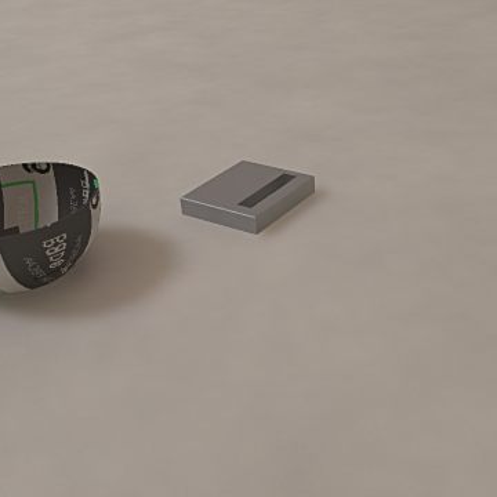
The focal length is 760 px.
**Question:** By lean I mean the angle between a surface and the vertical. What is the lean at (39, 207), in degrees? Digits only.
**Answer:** 30

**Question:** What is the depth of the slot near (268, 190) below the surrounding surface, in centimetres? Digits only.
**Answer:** 0.7

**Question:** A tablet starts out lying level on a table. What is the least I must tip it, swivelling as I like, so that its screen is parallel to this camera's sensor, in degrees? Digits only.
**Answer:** 60

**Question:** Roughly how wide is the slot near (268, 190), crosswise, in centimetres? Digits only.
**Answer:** 1.0

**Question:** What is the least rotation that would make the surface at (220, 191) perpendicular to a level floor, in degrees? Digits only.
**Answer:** 90

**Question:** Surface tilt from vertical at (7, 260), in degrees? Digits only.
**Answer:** 12

